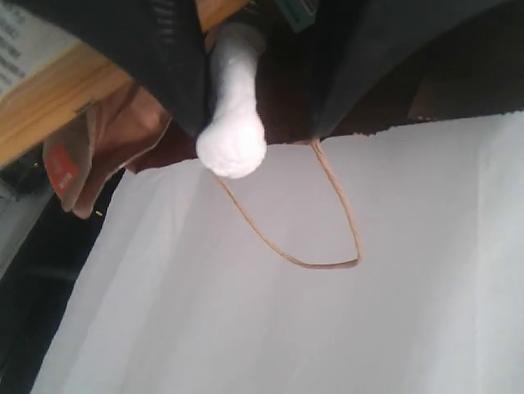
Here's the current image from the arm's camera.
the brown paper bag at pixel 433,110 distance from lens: 5.6 inches.
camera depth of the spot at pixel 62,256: 71.8 inches.
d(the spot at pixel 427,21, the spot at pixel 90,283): 30.4 inches.
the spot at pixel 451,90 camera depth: 5.6 inches.
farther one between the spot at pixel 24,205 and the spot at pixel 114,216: The spot at pixel 24,205.
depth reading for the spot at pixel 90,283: 29.1 inches.
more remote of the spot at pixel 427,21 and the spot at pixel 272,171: The spot at pixel 272,171.
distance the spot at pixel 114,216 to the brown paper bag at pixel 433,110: 30.7 inches.
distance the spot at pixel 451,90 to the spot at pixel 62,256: 76.9 inches.
